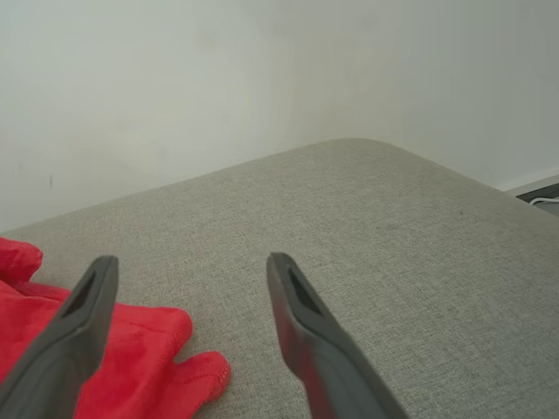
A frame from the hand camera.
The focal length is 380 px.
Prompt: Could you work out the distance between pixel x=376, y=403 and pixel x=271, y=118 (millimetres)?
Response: 588 mm.

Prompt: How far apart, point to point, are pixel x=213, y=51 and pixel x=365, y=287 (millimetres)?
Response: 440 mm.

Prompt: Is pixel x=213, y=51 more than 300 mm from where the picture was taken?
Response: Yes.

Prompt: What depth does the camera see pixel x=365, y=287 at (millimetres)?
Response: 252 mm.

